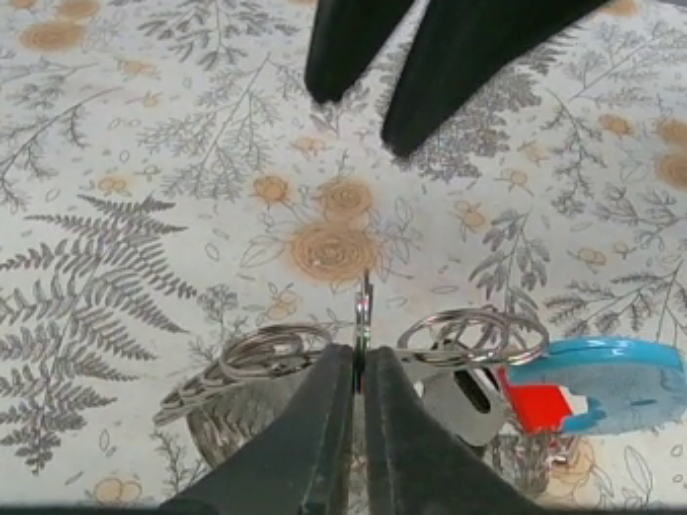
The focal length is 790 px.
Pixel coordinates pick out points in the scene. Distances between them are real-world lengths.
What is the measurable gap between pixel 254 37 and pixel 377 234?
20.7 cm

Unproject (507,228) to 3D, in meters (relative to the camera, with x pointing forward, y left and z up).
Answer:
(0.404, -0.085, 0.015)

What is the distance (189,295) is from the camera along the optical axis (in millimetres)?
357

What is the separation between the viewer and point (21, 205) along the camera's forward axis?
0.393 meters

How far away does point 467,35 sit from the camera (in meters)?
0.138

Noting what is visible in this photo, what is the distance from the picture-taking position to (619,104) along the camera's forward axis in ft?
1.638

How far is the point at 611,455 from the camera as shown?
30.7 cm

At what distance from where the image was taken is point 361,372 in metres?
0.139

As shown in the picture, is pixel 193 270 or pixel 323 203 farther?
pixel 323 203

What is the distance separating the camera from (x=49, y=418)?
0.305 metres

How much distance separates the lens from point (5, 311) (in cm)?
34.4

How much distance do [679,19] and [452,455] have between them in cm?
59.8

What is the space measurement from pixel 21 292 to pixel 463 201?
0.723 ft

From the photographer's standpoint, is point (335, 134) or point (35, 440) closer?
point (35, 440)

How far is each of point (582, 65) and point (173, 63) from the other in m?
0.272

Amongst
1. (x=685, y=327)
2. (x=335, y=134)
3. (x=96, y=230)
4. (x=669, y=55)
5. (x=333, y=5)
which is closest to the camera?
(x=333, y=5)

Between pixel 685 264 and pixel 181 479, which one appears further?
pixel 685 264

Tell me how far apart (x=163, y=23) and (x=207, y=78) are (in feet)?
0.250

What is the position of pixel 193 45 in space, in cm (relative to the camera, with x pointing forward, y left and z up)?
(51.8, 9.7, 13.8)

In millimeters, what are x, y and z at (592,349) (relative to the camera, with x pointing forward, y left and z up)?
(157, -50, -19)

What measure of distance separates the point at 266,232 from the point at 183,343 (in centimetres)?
7.9

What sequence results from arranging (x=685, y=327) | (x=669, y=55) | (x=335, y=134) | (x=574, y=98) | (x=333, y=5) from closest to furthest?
(x=333, y=5)
(x=685, y=327)
(x=335, y=134)
(x=574, y=98)
(x=669, y=55)

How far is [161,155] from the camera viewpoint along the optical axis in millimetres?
430
